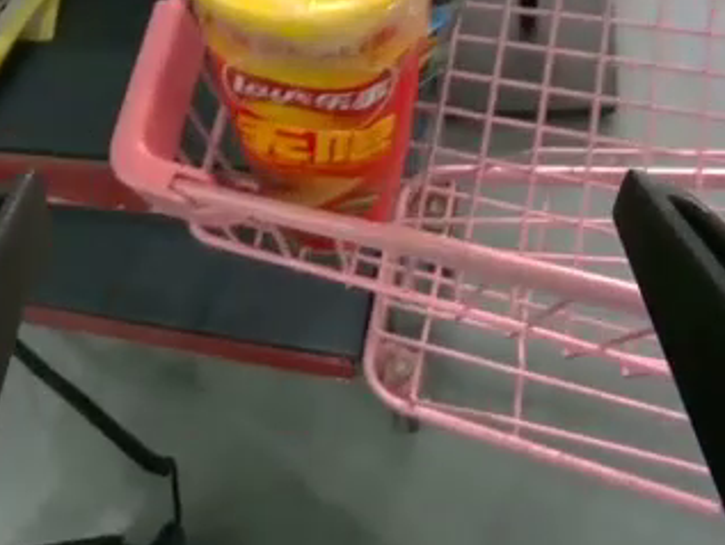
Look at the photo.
Input: Depth check: which is nearer the camera, the spot at pixel (x=362, y=149) or the red can near (x=314, y=14)? Reply in plain English.
Output: The red can near (x=314, y=14) is the nearer one.
Input: Roughly how far is the red can near (x=314, y=14) from the spot at pixel (x=248, y=543) in the actual scene? Use millimetres. Reply in plain English.
Output: My estimate is 883 millimeters.
Input: How far away from the viewer does the spot at pixel (x=248, y=543) sit? Use millimetres. Reply in plain English.
Output: 943 millimeters.
